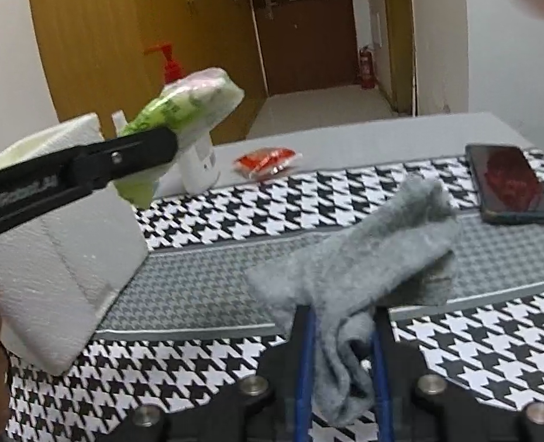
Need depth of the spot at pixel (172, 118) from the camera. Use a full sentence.

From the lens, the spot at pixel (172, 118) is about 0.172 m away.

What's the distance to the spot at pixel (299, 314) from the camera position? Use a full sentence.

The distance between the lens and the spot at pixel (299, 314) is 0.111 m.

Is the spot at pixel (361, 159) or is the spot at pixel (74, 397) the farther one from the camera? Use a full sentence.

Between the spot at pixel (361, 159) and the spot at pixel (74, 397), the greater distance from the camera belongs to the spot at pixel (361, 159).

How far from the camera would you say the spot at pixel (300, 209) is? Use a full sentence.

From where the picture was taken, the spot at pixel (300, 209) is about 0.384 m away.

Can you measure the spot at pixel (299, 314) to the spot at pixel (361, 159)? Use a full sentence.

A straight line from the spot at pixel (299, 314) to the spot at pixel (361, 159) would be 0.377 m long.

Is it the spot at pixel (176, 17) or the spot at pixel (79, 168) that's closer to the camera? Use a full sentence.

When the spot at pixel (176, 17) and the spot at pixel (79, 168) are compared by distance to the camera, the closer is the spot at pixel (79, 168).

how far is it the spot at pixel (74, 397) to the spot at pixel (300, 209)
Use a full sentence.

The distance separating the spot at pixel (74, 397) and the spot at pixel (300, 209) is roughly 0.291 m.

